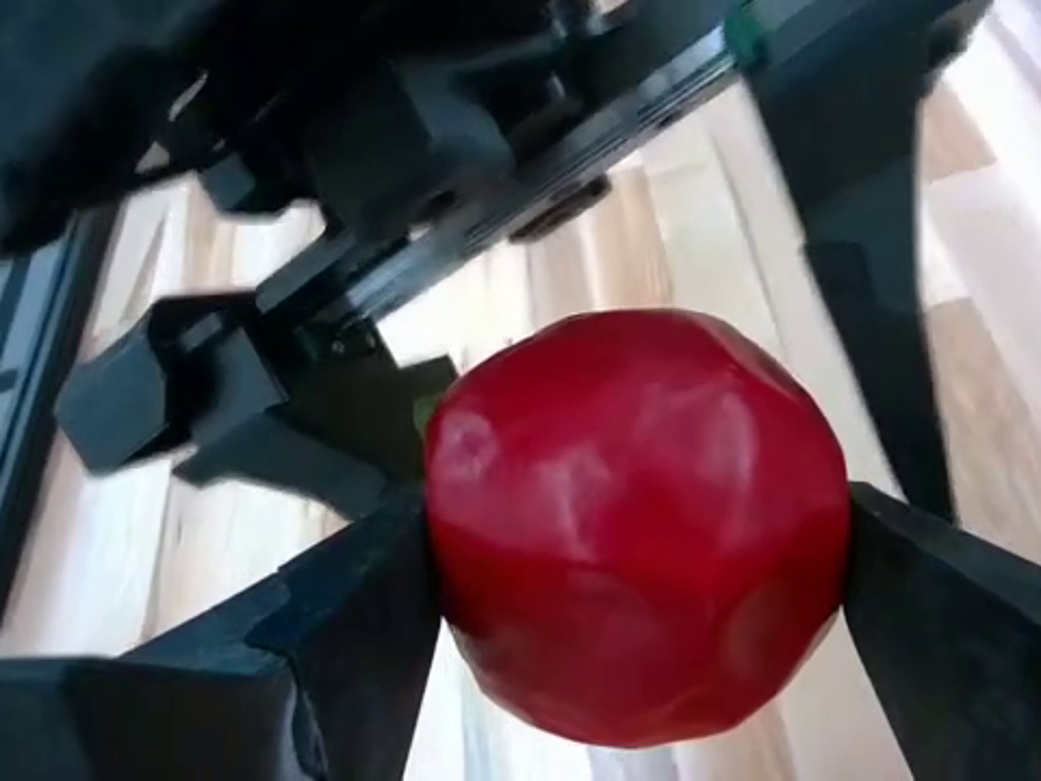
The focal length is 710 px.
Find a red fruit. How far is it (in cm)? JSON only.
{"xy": [638, 484], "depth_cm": 8.8}
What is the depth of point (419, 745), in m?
0.302
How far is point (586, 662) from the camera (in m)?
0.093
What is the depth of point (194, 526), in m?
0.388
